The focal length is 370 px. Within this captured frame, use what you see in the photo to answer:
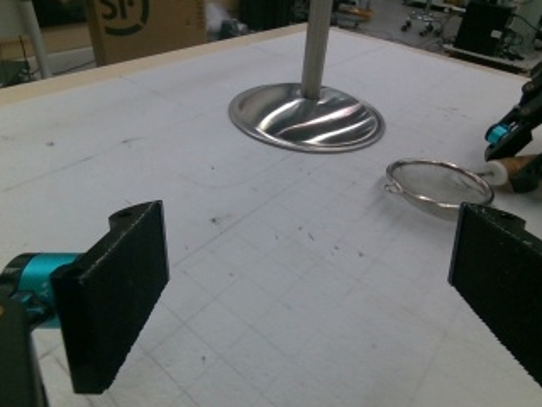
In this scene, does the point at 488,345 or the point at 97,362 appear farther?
the point at 488,345

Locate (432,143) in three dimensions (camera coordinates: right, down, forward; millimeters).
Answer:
(148, -55, 334)

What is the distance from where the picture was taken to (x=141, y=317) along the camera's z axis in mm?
84

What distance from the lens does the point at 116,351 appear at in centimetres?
7.2

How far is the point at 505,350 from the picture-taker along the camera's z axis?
6.67 inches

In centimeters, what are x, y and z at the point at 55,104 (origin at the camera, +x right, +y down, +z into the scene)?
(-19.7, -9.0, 33.1)

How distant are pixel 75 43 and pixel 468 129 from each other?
2.501 m

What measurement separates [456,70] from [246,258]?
47.2cm

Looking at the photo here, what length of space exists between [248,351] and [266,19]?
3.182 metres

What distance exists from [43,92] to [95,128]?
0.325 feet

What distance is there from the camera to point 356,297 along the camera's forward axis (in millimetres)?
187

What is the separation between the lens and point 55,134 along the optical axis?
28.9 centimetres

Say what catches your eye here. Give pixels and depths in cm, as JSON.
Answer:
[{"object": "strainer", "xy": [441, 180], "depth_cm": 28.3}]

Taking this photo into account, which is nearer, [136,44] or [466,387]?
[466,387]

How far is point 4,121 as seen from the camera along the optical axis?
0.299 metres

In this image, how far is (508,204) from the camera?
0.876 feet

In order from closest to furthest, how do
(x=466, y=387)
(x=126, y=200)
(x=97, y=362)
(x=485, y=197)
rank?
(x=97, y=362) < (x=466, y=387) < (x=126, y=200) < (x=485, y=197)

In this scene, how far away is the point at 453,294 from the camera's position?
0.193 meters
